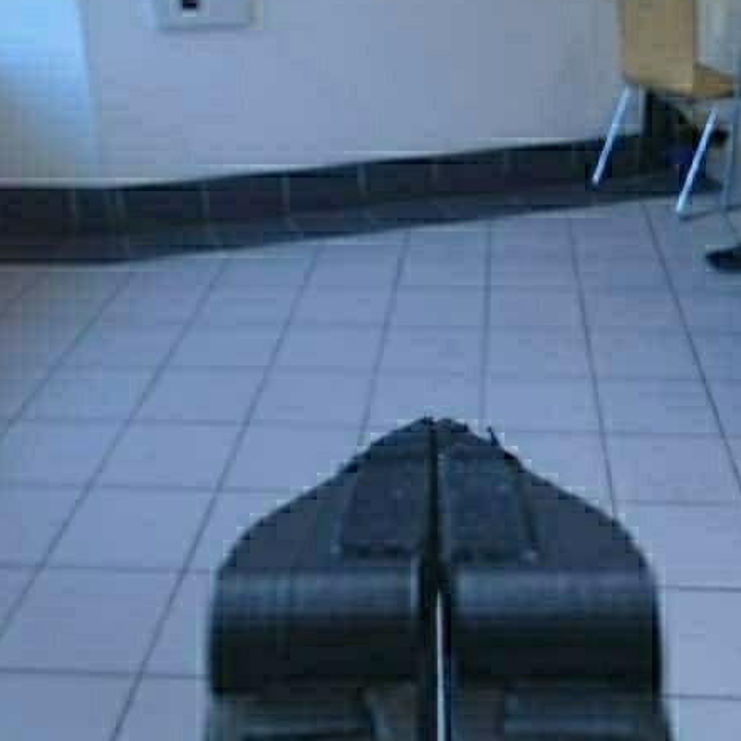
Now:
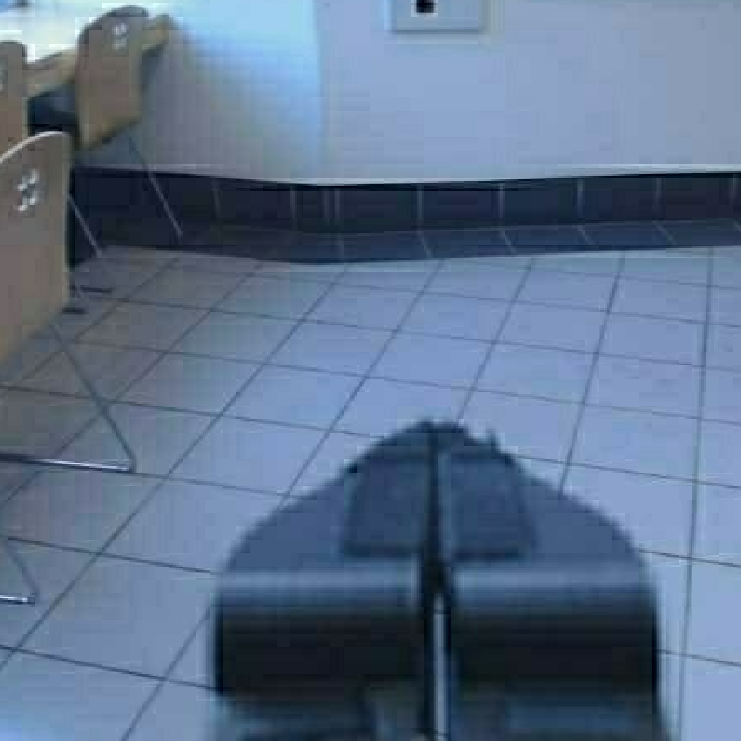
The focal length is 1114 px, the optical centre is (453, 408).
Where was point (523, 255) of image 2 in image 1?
[310, 240]
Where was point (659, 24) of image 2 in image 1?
[416, 10]
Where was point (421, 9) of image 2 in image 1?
[186, 7]
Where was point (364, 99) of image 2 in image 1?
[135, 99]
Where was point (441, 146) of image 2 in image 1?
[218, 141]
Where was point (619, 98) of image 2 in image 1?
[386, 83]
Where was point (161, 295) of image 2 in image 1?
out of view
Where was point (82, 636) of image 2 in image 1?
out of view
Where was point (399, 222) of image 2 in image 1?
[185, 218]
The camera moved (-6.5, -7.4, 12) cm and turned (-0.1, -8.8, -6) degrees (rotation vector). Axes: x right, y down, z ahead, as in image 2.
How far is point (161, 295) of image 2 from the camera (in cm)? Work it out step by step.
Same point in image 1: out of view, so can't triangulate
Estimated depth ≈ 294.8 cm
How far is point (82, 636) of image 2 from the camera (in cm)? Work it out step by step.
Same point in image 1: out of view, so can't triangulate
Estimated depth ≈ 183.4 cm
